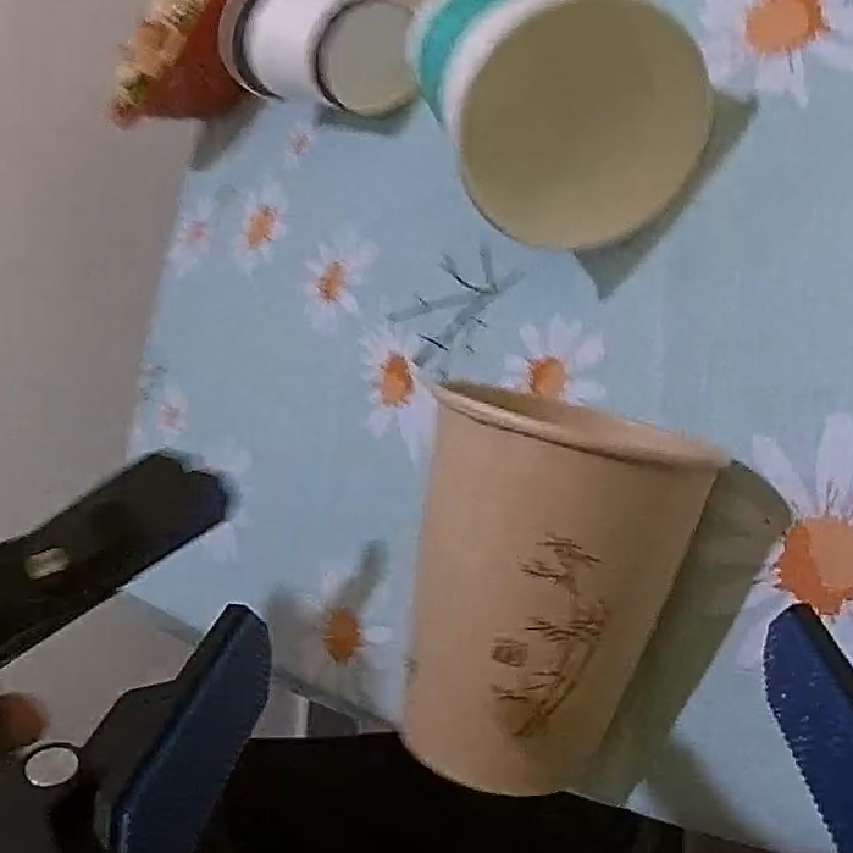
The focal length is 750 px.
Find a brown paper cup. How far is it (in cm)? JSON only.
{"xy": [563, 515], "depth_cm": 14.5}
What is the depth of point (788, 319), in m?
0.179
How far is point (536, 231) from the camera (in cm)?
20.2
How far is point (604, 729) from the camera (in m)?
0.176
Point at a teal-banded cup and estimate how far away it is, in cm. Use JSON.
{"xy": [576, 101], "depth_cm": 18.0}
